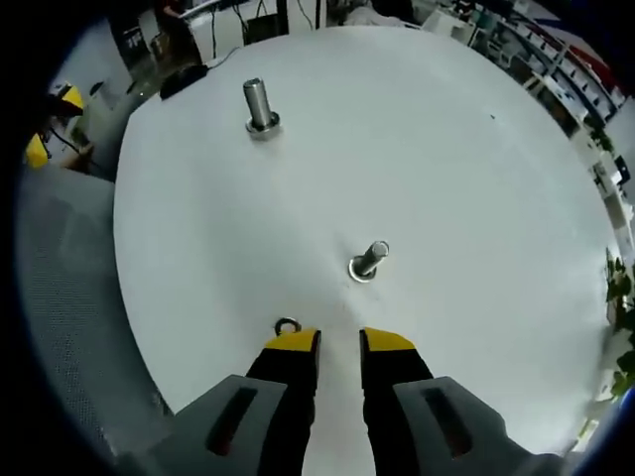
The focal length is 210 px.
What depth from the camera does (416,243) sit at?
6.36 inches

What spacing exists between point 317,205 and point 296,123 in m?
0.107

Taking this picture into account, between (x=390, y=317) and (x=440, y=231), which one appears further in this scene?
(x=440, y=231)

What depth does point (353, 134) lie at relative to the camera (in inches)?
7.81

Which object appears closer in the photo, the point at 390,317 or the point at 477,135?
the point at 390,317

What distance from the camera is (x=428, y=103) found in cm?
22.9

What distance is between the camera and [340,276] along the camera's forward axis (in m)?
0.152

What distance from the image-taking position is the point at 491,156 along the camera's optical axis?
0.666 ft

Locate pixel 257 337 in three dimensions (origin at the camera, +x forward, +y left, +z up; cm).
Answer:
(13.6, 5.4, -7.4)

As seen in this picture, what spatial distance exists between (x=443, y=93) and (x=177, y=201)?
1.308ft

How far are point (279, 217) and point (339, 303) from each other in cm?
8.3

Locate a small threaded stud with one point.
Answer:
(369,261)

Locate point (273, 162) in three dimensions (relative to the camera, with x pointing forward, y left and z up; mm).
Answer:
(185, 54, 72)

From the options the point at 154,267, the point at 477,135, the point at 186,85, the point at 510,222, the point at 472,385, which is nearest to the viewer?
the point at 472,385

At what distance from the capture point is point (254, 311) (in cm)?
14.2

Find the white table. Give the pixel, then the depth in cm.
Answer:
(446, 178), 18.5 cm

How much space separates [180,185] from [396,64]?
0.391 m

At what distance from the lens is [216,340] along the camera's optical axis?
13.3 cm

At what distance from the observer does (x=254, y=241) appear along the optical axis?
159mm
